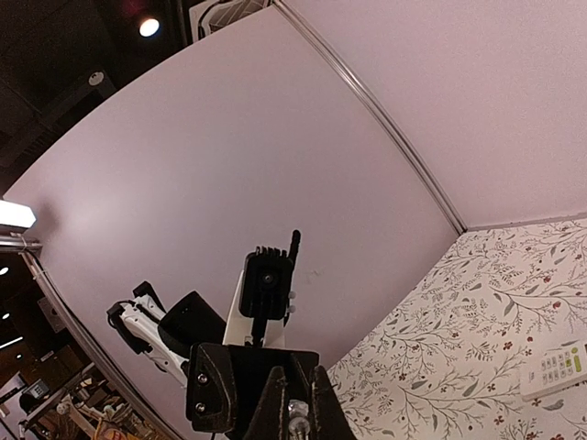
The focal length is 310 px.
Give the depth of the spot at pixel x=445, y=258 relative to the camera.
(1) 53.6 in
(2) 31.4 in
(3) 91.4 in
2

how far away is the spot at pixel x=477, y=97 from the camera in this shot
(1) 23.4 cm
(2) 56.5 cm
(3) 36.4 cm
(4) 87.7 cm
2

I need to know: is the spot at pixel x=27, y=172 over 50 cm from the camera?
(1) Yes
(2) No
1

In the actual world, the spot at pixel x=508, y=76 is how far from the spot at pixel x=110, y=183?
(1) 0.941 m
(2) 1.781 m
1

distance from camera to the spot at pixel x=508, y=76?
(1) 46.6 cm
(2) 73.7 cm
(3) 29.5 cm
1

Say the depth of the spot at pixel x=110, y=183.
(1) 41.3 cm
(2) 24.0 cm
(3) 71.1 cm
3

